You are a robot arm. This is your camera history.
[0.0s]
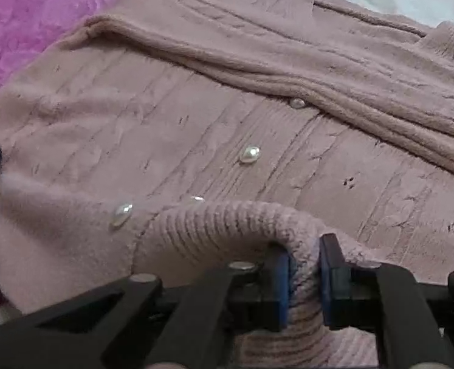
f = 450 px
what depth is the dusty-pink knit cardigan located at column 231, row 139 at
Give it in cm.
30.8
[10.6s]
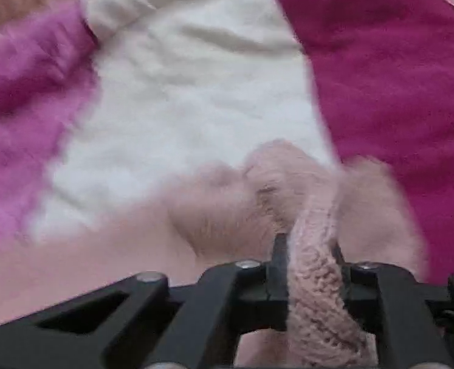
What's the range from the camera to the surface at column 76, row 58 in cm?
62.4
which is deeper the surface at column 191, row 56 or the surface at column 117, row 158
surface at column 191, row 56
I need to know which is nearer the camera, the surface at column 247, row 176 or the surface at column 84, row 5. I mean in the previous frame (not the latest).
surface at column 247, row 176
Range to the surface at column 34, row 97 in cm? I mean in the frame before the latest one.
34.2
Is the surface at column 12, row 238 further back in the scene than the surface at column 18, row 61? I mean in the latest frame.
no
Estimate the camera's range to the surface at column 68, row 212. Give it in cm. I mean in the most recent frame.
38.7
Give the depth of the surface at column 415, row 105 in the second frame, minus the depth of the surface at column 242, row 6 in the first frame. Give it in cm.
-13.3
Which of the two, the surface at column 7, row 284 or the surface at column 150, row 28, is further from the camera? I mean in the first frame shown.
surface at column 150, row 28
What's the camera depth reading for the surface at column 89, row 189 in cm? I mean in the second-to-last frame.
28.7
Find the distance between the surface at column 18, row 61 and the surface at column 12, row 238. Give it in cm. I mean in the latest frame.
34.5
